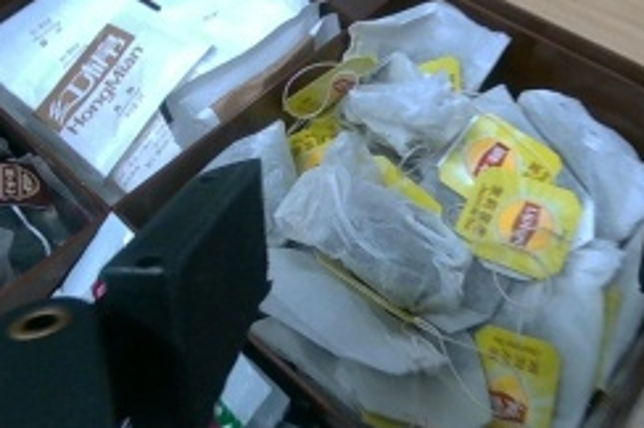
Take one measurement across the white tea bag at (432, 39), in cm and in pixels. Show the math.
Actual size ≈ 4.5 cm
Edges: (365, 21), (497, 57)
Size in pixels = √((497 - 365)² + (57 - 21)²) = 137 px
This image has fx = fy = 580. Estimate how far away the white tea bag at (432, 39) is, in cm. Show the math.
Distance from the camera = focal length × actual size / size in pixels = 580 × 4.5 / 137 = 19.1 cm
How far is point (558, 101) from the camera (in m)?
0.178
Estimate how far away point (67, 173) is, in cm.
16.0
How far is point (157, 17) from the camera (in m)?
0.216
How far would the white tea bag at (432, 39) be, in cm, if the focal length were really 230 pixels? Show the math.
Distance from the camera = focal length × actual size / size in pixels = 230 × 4.5 / 137 = 7.6 cm
